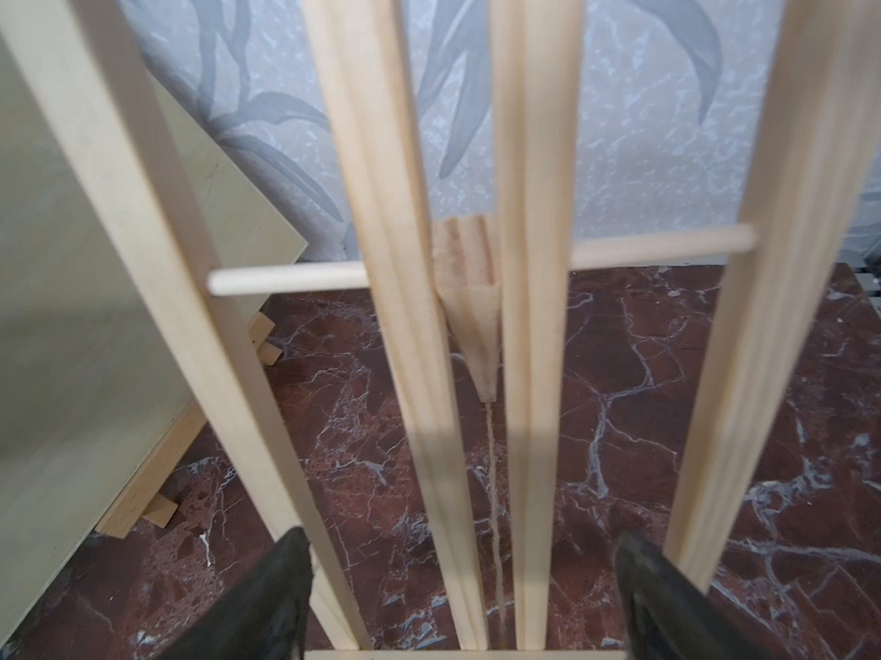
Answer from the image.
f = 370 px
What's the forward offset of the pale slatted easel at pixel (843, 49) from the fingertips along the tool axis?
1.7 centimeters

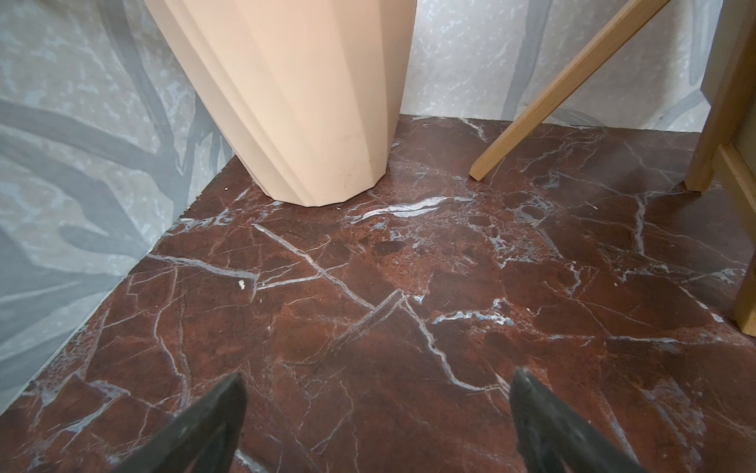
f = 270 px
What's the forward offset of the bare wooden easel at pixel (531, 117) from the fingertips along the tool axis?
18.5 centimeters

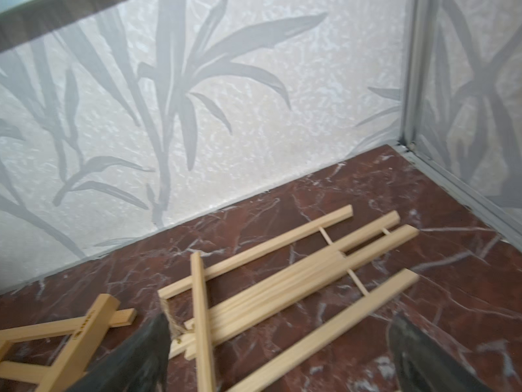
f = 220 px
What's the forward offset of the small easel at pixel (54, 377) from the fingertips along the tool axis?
9.0 centimeters

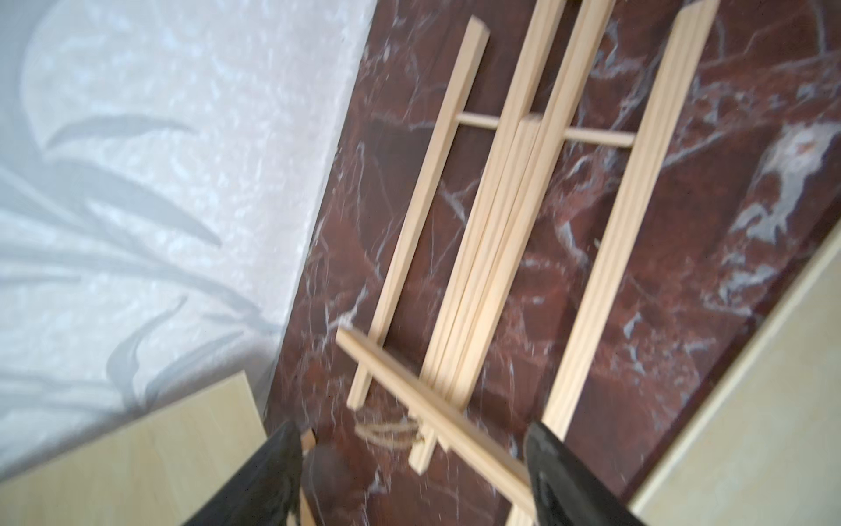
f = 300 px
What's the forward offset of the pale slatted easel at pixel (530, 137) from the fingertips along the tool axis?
14.8 centimeters

